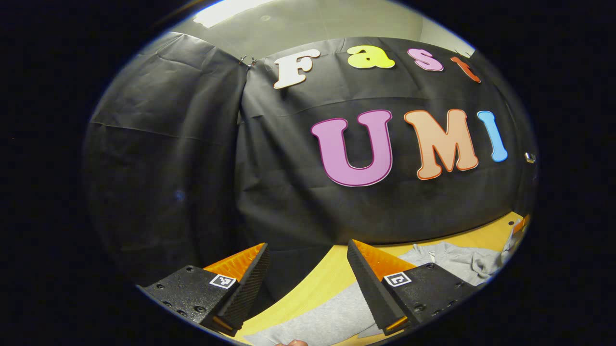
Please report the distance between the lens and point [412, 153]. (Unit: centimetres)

47.3 centimetres

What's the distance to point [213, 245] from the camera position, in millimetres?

450 millimetres

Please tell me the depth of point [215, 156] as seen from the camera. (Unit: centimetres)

53.4 centimetres

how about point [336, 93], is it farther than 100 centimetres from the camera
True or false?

false

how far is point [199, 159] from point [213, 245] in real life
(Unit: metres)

0.370 metres

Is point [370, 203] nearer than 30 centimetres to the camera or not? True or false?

false

